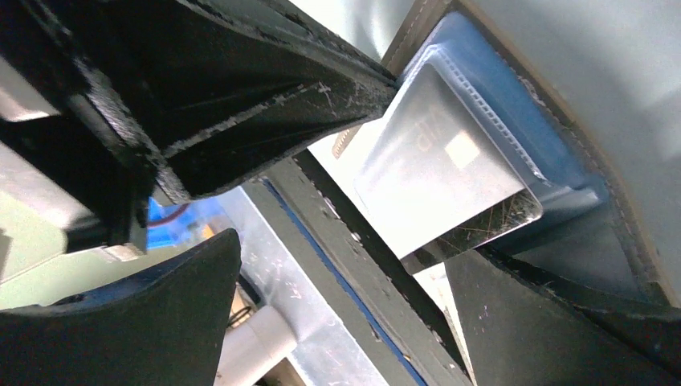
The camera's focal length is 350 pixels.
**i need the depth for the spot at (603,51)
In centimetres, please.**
8.2

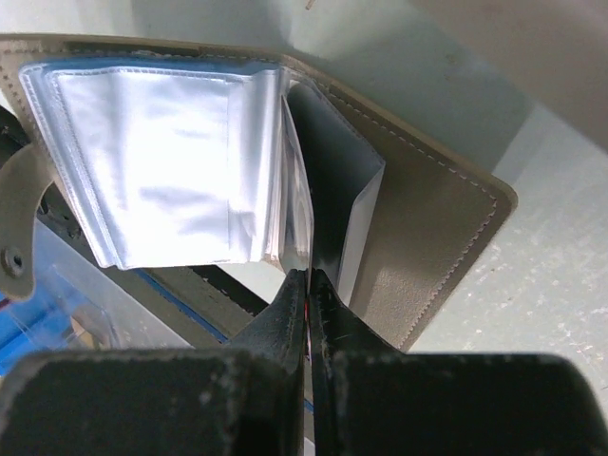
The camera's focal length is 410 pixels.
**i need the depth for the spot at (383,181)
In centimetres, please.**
12.7

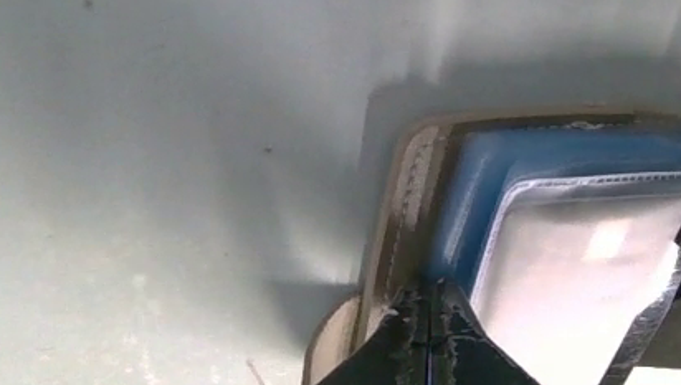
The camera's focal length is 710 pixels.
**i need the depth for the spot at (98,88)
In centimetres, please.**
10.7

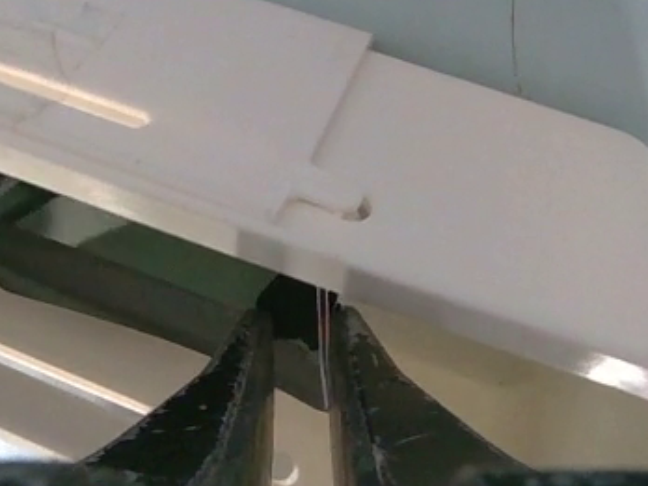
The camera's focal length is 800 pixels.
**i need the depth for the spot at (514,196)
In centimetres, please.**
12.4

